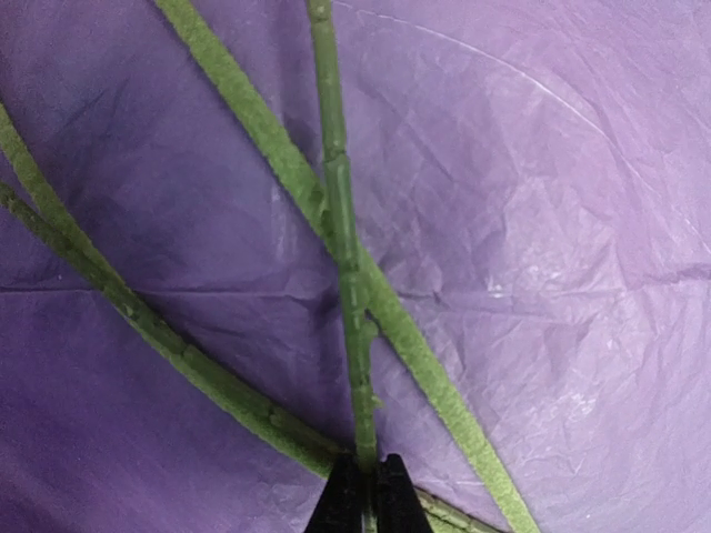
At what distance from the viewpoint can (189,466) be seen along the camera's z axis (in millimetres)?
96

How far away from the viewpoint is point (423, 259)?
8.3 centimetres

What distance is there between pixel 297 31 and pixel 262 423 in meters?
0.10

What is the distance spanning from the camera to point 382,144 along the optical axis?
7.8 centimetres

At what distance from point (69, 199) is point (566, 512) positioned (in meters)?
0.19

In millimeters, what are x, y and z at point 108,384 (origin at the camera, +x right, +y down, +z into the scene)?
(-77, 33, 91)

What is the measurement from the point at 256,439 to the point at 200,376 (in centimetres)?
2.3

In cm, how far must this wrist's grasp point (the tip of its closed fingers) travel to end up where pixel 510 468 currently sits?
4.2

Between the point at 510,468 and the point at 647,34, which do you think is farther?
the point at 510,468

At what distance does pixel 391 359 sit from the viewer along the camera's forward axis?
3.47 inches

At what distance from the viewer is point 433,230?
0.08 metres

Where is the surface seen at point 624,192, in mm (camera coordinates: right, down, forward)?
(63, -20, 75)

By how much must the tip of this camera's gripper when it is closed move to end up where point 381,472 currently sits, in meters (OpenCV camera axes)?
(0.003, -0.004, -0.008)

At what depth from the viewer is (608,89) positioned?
70 millimetres

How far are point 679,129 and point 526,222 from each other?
2.17 inches

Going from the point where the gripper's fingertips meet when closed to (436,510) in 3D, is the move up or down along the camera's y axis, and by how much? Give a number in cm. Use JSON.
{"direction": "down", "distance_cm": 1.9}

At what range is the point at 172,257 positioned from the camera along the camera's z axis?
0.09 m

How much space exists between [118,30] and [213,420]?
0.11 m

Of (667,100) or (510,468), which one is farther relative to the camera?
(510,468)

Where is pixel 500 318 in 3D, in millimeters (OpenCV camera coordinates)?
(32, 10, 84)

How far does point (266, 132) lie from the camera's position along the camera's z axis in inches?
2.95

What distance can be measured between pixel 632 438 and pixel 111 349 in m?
0.16

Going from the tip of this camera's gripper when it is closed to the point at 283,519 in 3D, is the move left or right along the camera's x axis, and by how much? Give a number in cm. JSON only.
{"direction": "left", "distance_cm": 2.7}

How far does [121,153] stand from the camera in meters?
0.08
